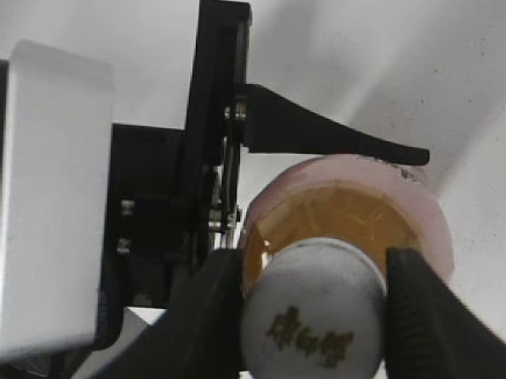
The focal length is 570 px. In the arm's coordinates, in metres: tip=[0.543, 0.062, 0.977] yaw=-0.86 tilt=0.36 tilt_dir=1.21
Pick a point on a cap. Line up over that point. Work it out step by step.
Cap: pixel (310, 338)
Going straight down, the gripper lands at: (316, 292)
Offset right in the picture ≈ 0.000 m
Offset up in the picture ≈ -0.006 m
Picture right, in the arm's axes = (cos(yaw), sin(yaw)) = (cos(-0.86), sin(-0.86)) = (0.652, -0.758)
Picture up, in the arm's axes = (-sin(yaw), cos(yaw)) = (0.758, 0.652)
Move = offset right · picture right + offset up · picture up = 0.000 · (0.652, -0.758) + (-0.006) · (0.758, 0.652) = (-0.005, -0.004) m
Target = tip + move = (0.543, 0.062) + (-0.005, -0.004) = (0.538, 0.058) m
Length of the move = √((-0.005)² + (-0.004)²) = 0.006 m
Lined up to begin with (within 0.02 m)? 0.006 < 0.02, so yes
